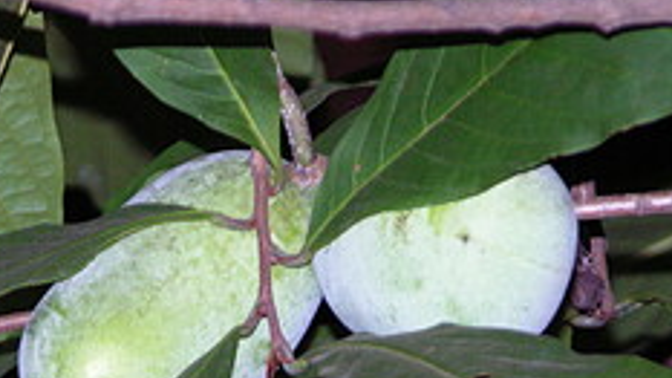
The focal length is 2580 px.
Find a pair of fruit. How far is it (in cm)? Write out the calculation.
Position in the image: (223, 281)
Edge pixels: (21, 344), (575, 229)
Apparent size = √((575 - 21)² + (344 - 229)²) = 566 px
Physical size ≈ 15.5 cm
Depth = focal length · physical size / apparent size = 2580 · 15.5 / 566 = 70.7 cm
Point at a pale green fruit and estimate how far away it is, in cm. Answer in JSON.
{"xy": [165, 301], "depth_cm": 71.0}
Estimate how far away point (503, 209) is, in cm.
69.0
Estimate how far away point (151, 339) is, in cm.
71.1
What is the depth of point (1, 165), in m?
0.896
